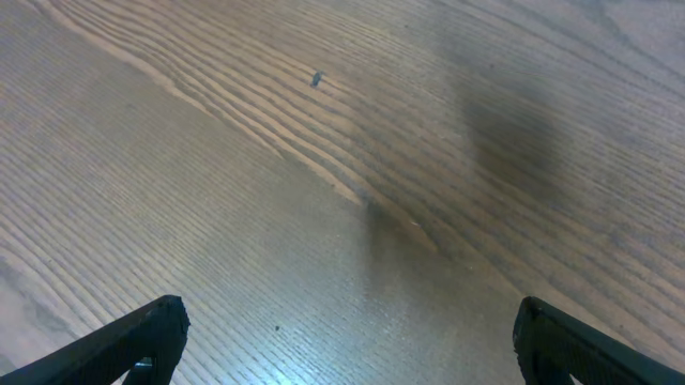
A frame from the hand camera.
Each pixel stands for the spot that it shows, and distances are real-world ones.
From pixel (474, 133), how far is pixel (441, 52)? ~7.7 centimetres.
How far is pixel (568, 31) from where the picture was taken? ~28.3 centimetres.
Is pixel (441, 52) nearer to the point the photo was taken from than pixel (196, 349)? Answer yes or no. No.
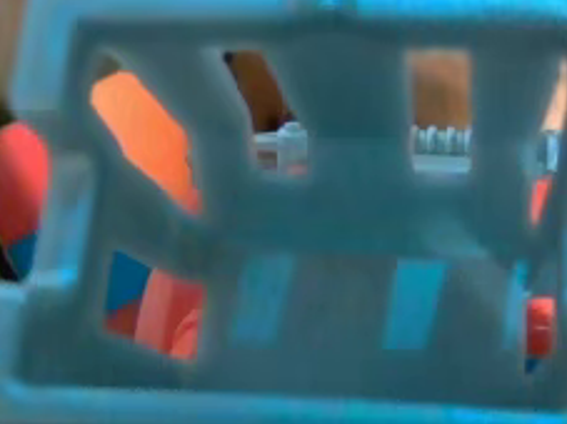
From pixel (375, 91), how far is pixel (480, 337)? ~2.3 centimetres.
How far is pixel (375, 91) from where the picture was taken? ~6.5 centimetres.
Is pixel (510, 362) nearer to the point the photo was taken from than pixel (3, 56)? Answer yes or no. Yes.
